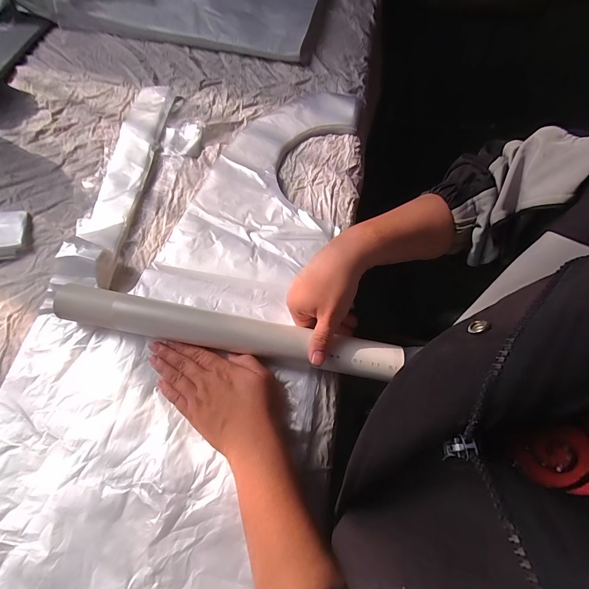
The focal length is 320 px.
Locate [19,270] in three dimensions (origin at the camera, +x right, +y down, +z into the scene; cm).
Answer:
(-33.4, -2.9, 38.7)

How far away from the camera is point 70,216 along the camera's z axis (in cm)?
41.9

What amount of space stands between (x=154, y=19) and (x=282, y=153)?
0.39 meters

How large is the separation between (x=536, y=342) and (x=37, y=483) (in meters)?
0.41

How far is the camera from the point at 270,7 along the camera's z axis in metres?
0.61

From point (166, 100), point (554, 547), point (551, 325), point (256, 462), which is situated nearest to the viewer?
point (554, 547)

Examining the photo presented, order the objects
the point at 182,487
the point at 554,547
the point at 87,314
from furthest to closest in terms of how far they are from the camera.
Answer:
the point at 87,314 → the point at 182,487 → the point at 554,547

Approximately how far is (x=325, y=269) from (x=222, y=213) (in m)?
0.20

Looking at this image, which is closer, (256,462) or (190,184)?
(256,462)

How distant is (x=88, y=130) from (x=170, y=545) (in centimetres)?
55.4

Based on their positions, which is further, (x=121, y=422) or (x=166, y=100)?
(x=166, y=100)

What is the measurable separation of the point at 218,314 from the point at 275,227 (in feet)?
0.48

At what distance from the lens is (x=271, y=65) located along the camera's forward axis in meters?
0.57

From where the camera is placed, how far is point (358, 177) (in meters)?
0.49

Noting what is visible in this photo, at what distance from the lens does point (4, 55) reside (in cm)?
55.4

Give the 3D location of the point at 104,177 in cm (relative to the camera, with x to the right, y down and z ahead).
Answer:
(-26.4, -16.3, 44.2)

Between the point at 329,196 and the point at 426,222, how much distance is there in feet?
0.61

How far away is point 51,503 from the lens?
28.5cm

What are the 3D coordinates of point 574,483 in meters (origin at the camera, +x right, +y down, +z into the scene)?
(0.145, 0.098, 0.165)

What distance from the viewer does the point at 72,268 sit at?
0.36 meters

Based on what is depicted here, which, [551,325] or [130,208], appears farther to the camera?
[130,208]

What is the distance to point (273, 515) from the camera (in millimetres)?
238

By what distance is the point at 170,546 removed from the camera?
0.28 m
